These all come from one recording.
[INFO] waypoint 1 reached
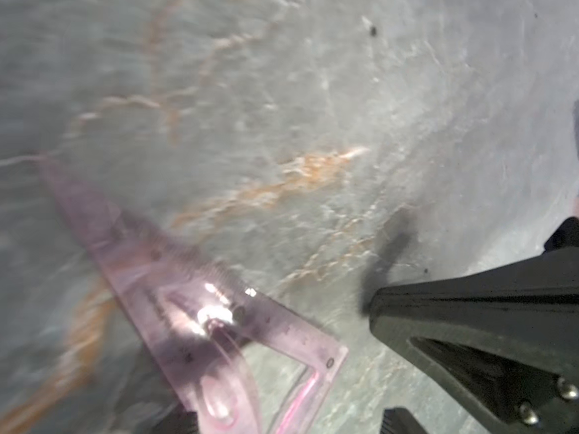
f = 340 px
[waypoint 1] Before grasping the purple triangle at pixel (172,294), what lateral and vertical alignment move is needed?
left 0.028 m, up 0.037 m

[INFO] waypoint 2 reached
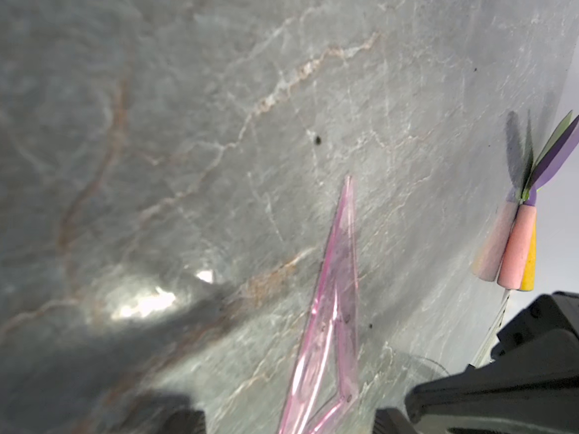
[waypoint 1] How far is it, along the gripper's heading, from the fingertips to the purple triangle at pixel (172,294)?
0.008 m

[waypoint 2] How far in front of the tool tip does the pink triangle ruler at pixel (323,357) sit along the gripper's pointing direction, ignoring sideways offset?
0.045 m

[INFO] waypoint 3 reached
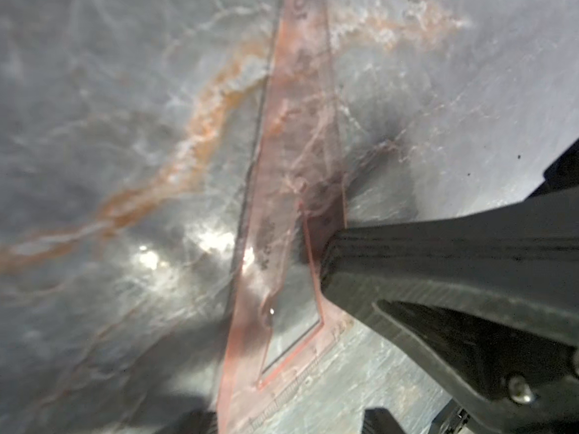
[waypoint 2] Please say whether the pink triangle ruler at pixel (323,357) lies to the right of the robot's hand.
yes

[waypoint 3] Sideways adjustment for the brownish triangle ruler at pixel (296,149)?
right 0.004 m

